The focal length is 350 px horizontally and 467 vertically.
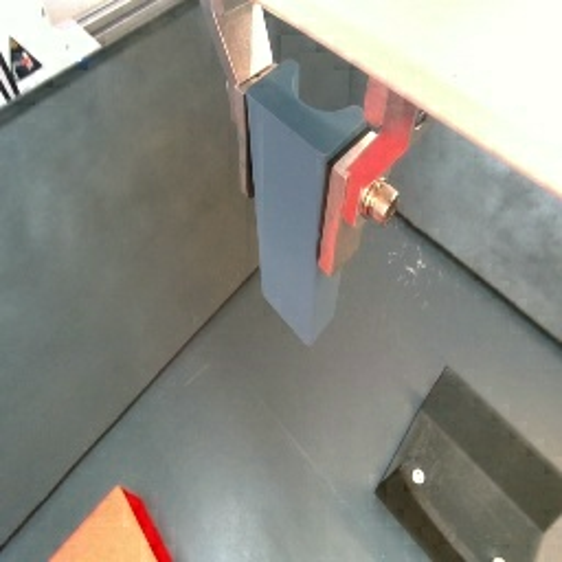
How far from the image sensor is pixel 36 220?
0.285 metres

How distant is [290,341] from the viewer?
37.1cm

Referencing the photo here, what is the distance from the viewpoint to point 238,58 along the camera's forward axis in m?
0.122

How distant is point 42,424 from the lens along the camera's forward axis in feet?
0.974

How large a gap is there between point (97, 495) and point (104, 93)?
0.892 feet

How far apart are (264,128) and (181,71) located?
259mm

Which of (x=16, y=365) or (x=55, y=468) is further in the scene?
(x=55, y=468)

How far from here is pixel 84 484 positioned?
0.311m

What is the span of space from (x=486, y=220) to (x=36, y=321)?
461 millimetres

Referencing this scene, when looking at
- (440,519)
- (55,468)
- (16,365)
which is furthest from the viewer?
(55,468)

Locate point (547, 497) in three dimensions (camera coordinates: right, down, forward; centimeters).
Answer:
(22.8, 13.4, 28.5)

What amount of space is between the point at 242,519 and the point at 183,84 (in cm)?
31.4

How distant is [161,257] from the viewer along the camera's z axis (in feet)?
1.121

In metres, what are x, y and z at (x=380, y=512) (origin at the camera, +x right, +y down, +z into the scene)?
(0.094, 0.152, 0.302)

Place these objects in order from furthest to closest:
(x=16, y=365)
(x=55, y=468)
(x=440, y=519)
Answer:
(x=55, y=468) → (x=16, y=365) → (x=440, y=519)

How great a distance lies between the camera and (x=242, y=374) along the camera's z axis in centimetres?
35.5

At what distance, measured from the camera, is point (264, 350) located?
36.7cm

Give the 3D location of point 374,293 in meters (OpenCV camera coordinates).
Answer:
(0.115, 0.008, 0.395)

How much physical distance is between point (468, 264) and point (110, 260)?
15.19 inches

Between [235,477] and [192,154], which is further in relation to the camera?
[192,154]

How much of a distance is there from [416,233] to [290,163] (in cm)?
35.3

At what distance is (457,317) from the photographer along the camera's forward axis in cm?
38.3

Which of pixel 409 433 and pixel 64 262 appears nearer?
pixel 64 262
